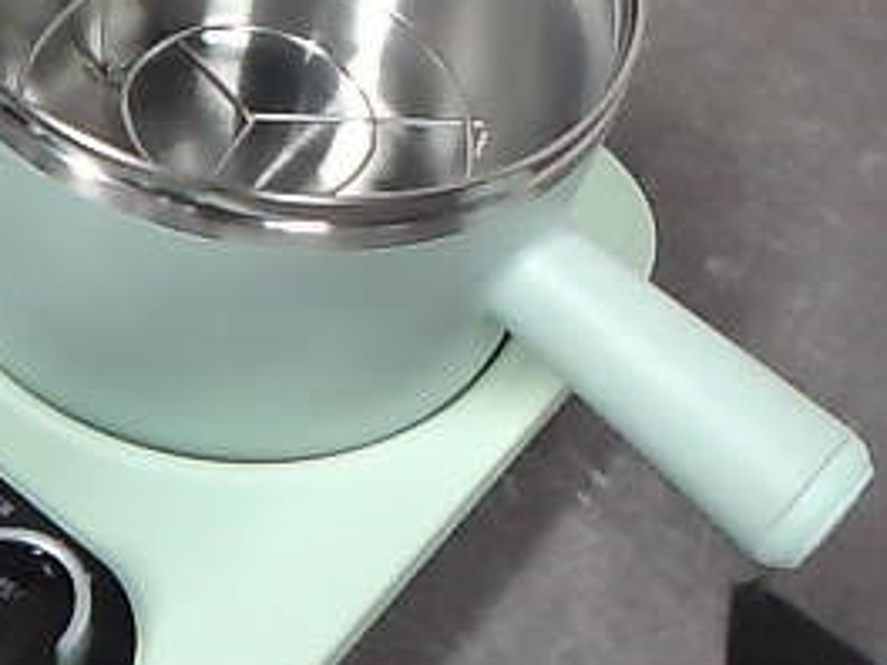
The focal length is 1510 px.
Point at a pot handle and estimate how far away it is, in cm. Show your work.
Pixel: (761, 458)
Opposite edges: (537, 243), (833, 526)
Span in the image = sqrt((833 - 537)^2 + (526 - 243)^2) = 410 px
Physical span ≈ 8.0 cm
Distance = focal length * physical span / span in the image = 1510 * 8.0 / 410 = 29.5 cm
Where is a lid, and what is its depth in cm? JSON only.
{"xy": [314, 28], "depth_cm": 37.8}
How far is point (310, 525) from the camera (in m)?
0.334
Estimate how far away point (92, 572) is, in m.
0.314
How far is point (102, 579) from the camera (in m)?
0.314
